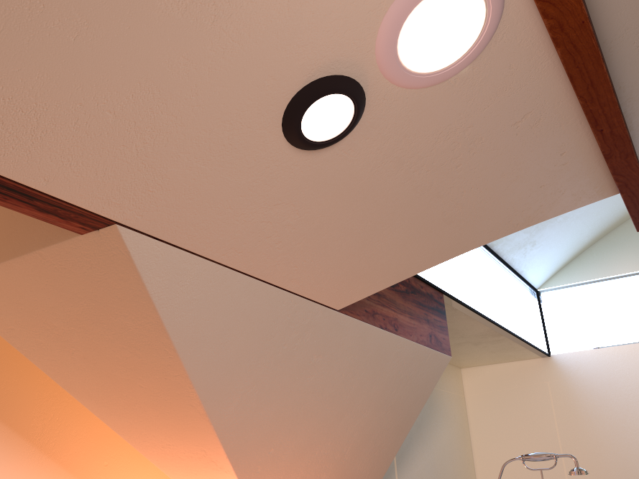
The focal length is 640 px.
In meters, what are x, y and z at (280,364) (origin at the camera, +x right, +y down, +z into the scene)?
(-0.14, 0.46, 2.30)

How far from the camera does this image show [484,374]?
18.7 ft

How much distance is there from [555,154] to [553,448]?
12.1 feet

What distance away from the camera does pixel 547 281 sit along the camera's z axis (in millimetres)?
5691

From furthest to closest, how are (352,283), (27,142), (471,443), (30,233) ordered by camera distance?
1. (471,443)
2. (352,283)
3. (30,233)
4. (27,142)

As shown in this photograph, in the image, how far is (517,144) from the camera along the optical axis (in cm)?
217

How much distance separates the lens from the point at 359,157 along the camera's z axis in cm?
186

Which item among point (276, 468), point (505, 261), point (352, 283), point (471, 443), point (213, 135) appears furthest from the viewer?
point (471, 443)

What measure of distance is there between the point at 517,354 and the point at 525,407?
0.51m

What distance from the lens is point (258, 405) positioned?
230 cm

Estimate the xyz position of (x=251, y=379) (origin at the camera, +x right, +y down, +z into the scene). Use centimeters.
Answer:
(-24, 49, 221)

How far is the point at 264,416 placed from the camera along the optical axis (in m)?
2.36

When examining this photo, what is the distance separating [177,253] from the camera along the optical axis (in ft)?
5.76

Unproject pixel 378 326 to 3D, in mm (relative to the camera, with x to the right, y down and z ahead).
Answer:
(253, 373, 2717)

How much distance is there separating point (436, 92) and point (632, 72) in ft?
2.58

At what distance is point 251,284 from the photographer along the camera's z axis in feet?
6.63

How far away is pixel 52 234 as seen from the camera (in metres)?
1.71

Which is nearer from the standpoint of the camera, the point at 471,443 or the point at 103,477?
the point at 103,477

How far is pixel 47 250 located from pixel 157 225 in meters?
0.33

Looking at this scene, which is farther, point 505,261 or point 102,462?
point 505,261

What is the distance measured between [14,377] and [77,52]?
1894 millimetres

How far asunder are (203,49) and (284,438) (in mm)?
1663
